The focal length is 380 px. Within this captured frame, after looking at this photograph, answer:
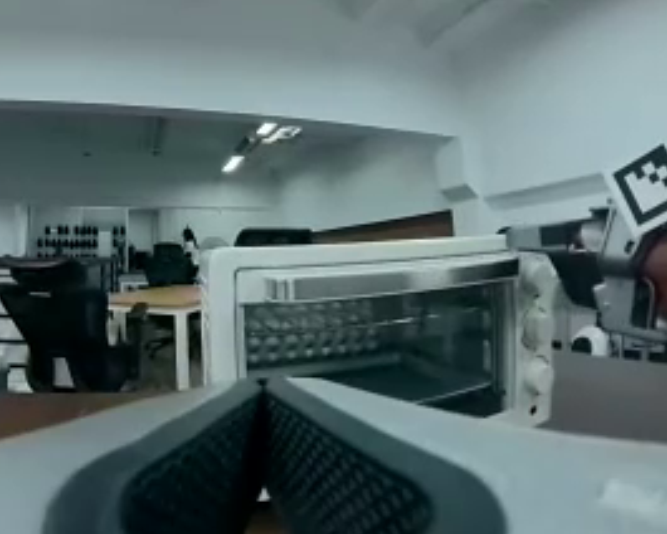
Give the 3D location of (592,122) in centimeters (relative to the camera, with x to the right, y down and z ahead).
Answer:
(200.1, -97.2, 257.1)

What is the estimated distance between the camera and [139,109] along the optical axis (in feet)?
7.443

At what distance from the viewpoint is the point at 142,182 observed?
3.689 meters

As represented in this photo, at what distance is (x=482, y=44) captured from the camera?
3.176 metres

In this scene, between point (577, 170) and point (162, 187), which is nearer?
point (577, 170)

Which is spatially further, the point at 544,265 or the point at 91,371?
the point at 91,371

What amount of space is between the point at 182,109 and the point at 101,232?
79.73 inches

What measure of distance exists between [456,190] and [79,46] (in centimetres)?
350.7

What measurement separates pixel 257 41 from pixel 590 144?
2.699 m

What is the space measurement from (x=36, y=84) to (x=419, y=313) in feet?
9.041

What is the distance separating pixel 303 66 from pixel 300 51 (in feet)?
0.451

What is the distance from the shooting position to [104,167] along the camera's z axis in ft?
11.345

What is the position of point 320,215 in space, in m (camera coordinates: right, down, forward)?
(-0.149, -0.641, 4.793)

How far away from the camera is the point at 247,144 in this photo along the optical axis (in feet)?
13.473

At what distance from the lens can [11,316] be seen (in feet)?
4.506

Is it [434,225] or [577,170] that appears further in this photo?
[434,225]

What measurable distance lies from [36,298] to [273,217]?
3.266 meters

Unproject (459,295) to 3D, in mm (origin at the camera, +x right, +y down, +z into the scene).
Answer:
(172, 42, 535)

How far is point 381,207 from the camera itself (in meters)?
4.579

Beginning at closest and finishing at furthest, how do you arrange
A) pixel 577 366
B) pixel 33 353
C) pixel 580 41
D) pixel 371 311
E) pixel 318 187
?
pixel 371 311, pixel 577 366, pixel 33 353, pixel 580 41, pixel 318 187

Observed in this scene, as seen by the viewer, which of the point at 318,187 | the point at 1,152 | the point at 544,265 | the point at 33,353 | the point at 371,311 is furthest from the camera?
the point at 318,187

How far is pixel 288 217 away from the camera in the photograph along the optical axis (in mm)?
4634

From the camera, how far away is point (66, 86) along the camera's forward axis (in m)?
1.961
